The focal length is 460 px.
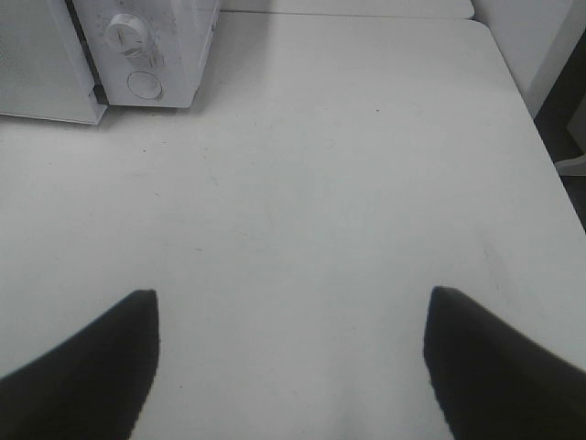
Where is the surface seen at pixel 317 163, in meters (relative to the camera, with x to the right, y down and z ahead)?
(0.026, -0.041, 0.492)

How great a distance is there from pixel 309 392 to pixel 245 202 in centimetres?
19.1

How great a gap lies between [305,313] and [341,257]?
2.56 inches

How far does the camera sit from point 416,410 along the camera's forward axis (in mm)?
332

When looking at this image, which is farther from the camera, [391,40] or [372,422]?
[391,40]

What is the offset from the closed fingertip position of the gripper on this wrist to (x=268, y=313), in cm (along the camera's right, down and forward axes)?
(-2.0, 6.1, 25.8)

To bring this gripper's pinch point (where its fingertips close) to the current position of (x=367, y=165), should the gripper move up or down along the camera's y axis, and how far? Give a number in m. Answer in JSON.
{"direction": "up", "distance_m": 0.070}

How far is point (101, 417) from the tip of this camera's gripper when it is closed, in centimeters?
5.0

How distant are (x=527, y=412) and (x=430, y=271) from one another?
34.4cm

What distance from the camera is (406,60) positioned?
2.045 feet

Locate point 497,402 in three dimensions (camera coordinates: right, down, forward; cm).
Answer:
(3.8, 3.8, 8.6)

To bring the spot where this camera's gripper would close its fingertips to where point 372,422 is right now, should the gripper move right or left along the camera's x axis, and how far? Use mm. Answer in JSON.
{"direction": "right", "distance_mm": 56}

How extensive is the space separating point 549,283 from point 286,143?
290mm

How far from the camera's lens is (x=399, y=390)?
0.341 metres

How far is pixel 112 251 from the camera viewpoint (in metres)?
0.414

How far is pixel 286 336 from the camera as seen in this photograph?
366 millimetres

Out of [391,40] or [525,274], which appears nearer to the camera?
[525,274]

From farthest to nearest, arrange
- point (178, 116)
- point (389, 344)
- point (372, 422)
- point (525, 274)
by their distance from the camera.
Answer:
1. point (178, 116)
2. point (525, 274)
3. point (389, 344)
4. point (372, 422)

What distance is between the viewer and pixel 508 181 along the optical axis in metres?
0.482

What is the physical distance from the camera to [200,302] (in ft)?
1.259

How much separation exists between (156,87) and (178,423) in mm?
337

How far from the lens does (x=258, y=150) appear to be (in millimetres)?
503

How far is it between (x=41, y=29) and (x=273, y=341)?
37.2 centimetres

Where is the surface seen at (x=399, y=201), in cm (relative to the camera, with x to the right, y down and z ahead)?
(10.7, 0.0, 46.1)

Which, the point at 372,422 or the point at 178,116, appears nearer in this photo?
the point at 372,422

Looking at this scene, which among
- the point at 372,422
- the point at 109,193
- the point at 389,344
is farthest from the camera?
the point at 109,193

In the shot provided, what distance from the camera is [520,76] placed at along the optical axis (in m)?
0.602
